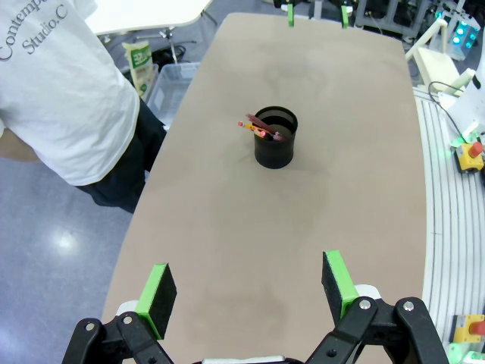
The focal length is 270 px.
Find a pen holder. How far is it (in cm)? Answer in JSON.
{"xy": [273, 155], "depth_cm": 51.1}
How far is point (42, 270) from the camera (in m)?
1.46
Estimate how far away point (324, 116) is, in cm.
60.3
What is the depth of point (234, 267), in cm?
48.3
